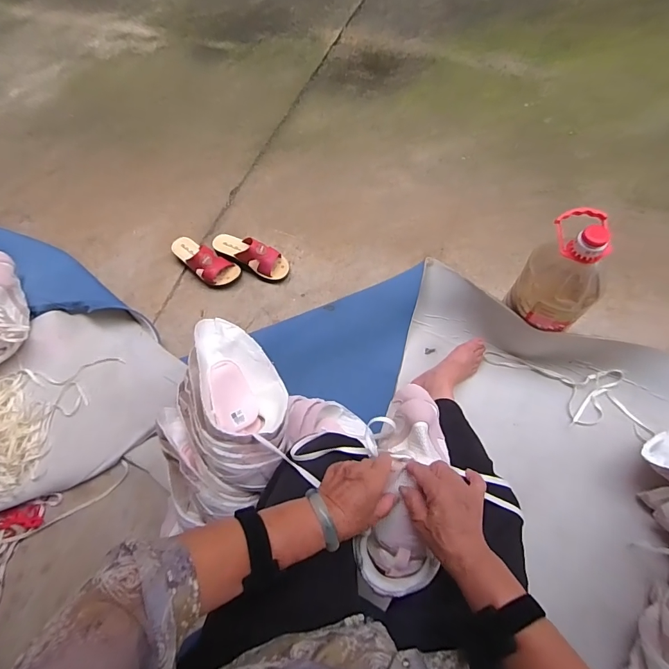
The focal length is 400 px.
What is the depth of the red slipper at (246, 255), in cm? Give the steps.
Opposite edges: (217, 235), (287, 276)
Actual span across the view ~ 22.7 cm
Span in pixels = sqrt((287 - 217)**2 + (276 - 235)**2) = 81 px
Depth = focal length * actual span / span in pixels = 400 * 22.7 / 81 = 112.1 cm
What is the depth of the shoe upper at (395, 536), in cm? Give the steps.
Opposite edges: (408, 384), (388, 604)
Actual span across the view ~ 29.6 cm
Span in pixels = sqrt((408 - 388)**2 + (604 - 384)**2) = 221 px
Depth = focal length * actual span / span in pixels = 400 * 29.6 / 221 = 53.6 cm
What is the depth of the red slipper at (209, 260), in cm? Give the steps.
Opposite edges: (172, 243), (234, 282)
Actual span across the view ~ 20.5 cm
Span in pixels = sqrt((234 - 172)**2 + (282 - 243)**2) = 73 px
Depth = focal length * actual span / span in pixels = 400 * 20.5 / 73 = 112.3 cm
